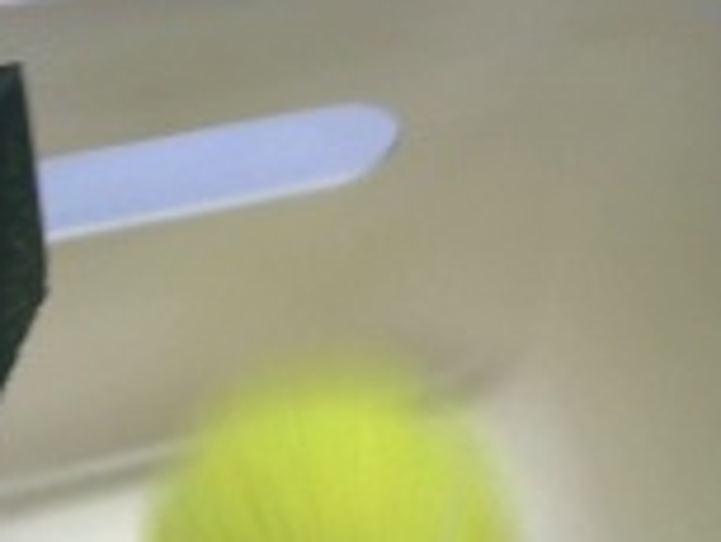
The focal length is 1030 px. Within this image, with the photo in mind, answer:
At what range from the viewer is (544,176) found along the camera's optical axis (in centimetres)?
20.8

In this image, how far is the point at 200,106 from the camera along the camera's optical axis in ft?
0.582

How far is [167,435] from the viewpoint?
10.20 inches

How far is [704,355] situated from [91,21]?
127mm

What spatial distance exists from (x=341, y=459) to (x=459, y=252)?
0.053m

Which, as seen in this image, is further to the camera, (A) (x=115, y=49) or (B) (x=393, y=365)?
(B) (x=393, y=365)

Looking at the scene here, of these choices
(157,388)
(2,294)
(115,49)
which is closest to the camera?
(2,294)

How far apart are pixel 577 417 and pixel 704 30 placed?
11.3cm

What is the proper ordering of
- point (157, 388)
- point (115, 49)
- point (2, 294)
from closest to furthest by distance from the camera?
point (2, 294)
point (115, 49)
point (157, 388)

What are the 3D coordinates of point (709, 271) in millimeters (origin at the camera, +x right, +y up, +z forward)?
(63, 0, 187)

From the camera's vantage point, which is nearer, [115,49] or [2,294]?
[2,294]

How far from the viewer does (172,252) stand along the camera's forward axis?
21.0 centimetres

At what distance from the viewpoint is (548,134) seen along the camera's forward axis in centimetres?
19.9

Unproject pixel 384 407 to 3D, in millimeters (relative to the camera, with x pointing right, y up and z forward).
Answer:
(5, -28, 213)

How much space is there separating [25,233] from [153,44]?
0.072 m

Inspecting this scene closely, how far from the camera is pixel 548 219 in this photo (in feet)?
0.714

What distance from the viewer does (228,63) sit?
17.2cm

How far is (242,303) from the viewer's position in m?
0.228

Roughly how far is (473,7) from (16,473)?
16.5cm

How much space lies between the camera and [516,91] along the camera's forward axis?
0.629 ft

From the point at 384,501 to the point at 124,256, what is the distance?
2.84 inches

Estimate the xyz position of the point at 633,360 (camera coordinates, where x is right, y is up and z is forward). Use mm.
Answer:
(58, -19, 220)
